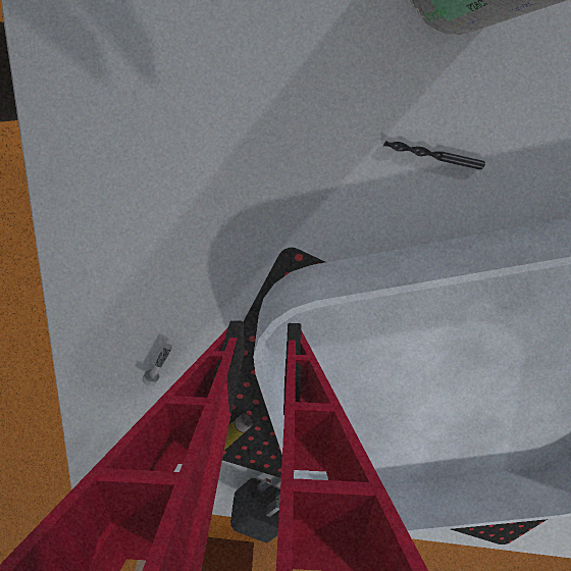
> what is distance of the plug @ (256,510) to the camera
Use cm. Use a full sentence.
Seen from the camera, the plug @ (256,510) lies at a depth of 31 cm.
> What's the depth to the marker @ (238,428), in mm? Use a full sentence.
The marker @ (238,428) is at a depth of 282 mm.
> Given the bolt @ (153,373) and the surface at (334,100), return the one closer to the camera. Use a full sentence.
Comparing the bolt @ (153,373) with the surface at (334,100), the nearer to the camera is the surface at (334,100).
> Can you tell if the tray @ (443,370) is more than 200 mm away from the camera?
Yes
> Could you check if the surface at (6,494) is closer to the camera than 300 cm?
Yes
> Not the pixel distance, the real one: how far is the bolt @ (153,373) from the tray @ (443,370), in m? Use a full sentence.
The actual distance between the bolt @ (153,373) and the tray @ (443,370) is close to 0.22 m.
